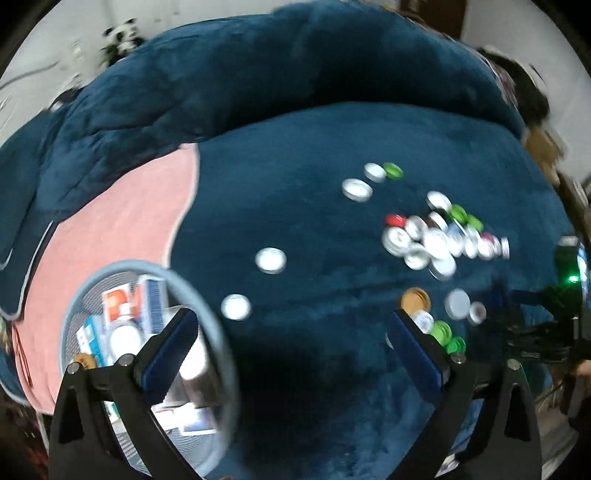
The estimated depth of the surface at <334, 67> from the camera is thirty-seven centimetres.
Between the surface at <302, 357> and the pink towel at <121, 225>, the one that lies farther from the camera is the pink towel at <121, 225>.
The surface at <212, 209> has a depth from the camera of thirty-four centimetres.
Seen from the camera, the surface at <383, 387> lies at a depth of twenty centimetres.
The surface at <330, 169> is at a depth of thirty-six centimetres.
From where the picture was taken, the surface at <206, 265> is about twenty-nine centimetres away.
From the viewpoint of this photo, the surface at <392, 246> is twenty-seven centimetres away.
